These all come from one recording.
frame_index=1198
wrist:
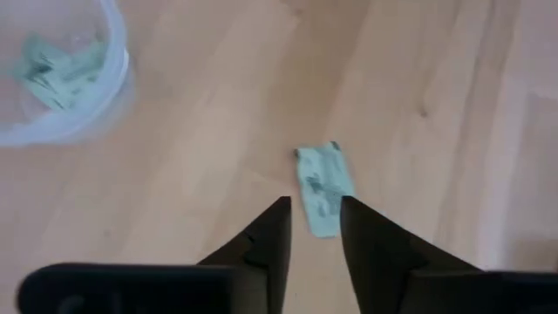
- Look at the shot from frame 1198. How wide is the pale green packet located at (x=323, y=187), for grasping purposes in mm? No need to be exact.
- approx. 37 millimetres
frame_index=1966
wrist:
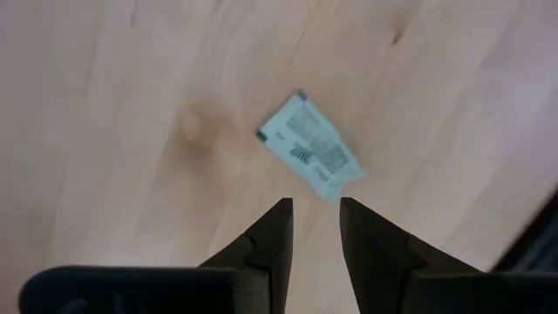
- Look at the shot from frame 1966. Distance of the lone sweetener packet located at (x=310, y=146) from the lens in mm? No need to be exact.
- approx. 164 millimetres
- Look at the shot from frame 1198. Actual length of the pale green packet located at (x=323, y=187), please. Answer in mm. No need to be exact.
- approx. 61 millimetres
